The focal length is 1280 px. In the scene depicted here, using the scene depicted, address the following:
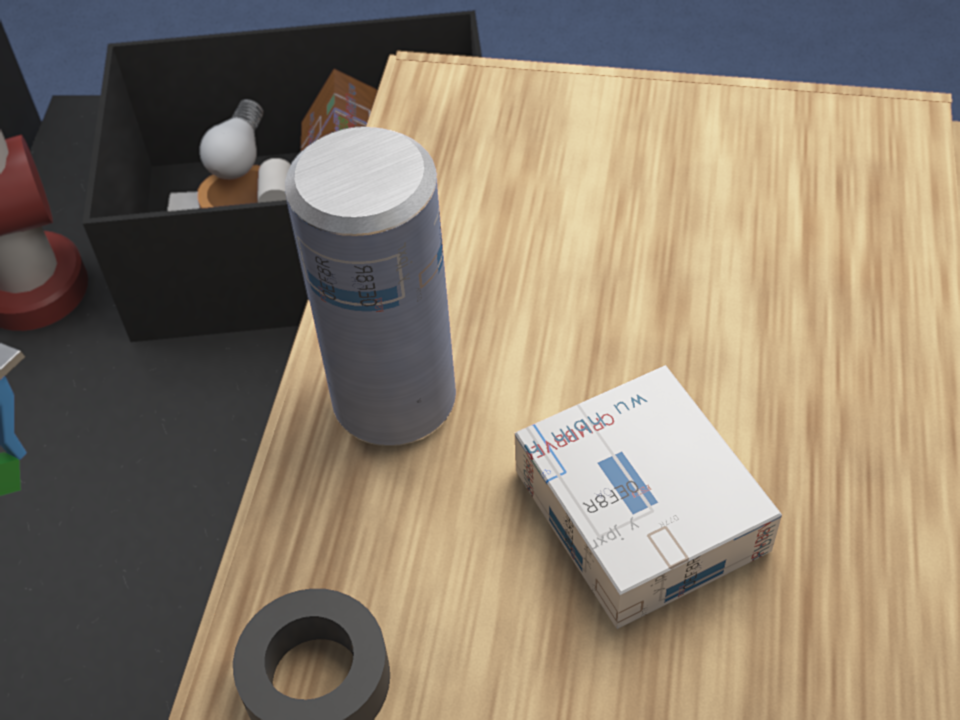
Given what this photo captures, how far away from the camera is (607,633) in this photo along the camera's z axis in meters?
0.476

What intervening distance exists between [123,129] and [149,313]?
20.9 cm

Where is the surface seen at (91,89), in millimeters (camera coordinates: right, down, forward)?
(-863, -601, 2836)

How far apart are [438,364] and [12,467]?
0.389 m

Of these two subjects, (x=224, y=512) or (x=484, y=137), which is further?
(x=224, y=512)

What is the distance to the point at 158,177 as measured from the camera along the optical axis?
1428mm

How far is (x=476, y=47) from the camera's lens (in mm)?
1284

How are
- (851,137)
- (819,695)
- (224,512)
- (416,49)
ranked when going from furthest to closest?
1. (416,49)
2. (224,512)
3. (851,137)
4. (819,695)

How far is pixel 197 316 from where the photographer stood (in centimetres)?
126.3

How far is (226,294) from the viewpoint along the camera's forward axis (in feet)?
4.075

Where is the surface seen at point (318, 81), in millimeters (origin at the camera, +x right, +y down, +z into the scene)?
(-173, -299, 1368)

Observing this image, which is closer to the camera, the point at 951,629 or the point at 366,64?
the point at 951,629

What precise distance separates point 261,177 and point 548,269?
2.323ft

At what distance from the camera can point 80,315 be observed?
1.309m

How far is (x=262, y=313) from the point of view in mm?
1269

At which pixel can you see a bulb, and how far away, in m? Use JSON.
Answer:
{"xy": [232, 143], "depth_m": 1.251}

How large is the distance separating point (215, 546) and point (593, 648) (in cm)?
71.8

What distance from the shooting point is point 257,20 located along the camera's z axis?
2.967m
